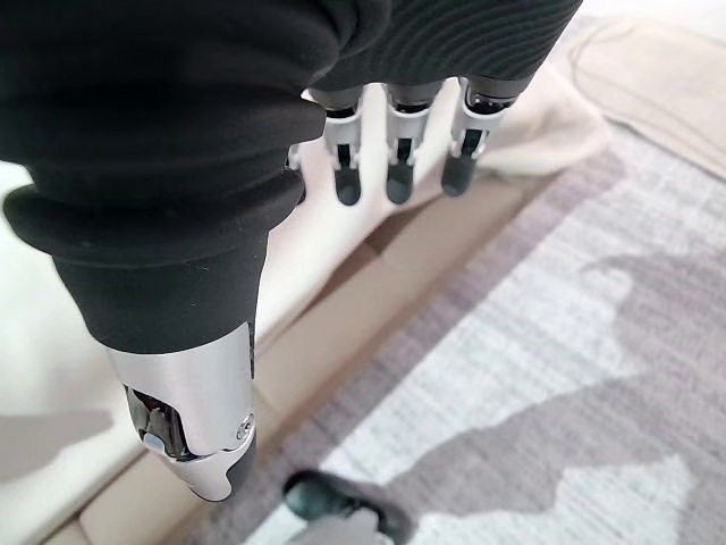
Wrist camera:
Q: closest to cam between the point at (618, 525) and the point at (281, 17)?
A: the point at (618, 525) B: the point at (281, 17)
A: B
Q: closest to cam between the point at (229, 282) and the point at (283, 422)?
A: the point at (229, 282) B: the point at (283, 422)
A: A
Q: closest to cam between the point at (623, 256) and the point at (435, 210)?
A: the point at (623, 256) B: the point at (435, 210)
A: B
